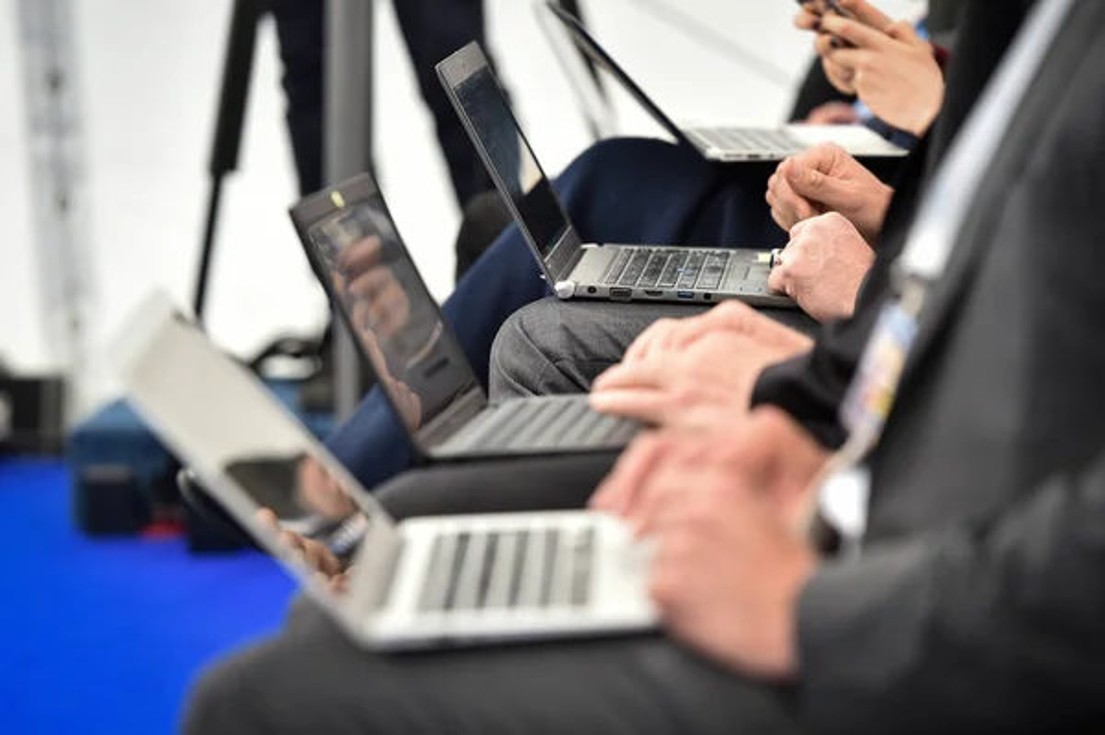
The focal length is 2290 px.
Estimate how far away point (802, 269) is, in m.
2.243
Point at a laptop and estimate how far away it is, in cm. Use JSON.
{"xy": [371, 542], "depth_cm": 159.1}
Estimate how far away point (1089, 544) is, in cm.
133.5
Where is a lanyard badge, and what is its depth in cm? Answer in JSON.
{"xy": [879, 376], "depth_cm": 151.5}
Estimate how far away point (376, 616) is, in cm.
147.9
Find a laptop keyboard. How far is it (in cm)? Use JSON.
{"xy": [509, 570], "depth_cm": 151.4}
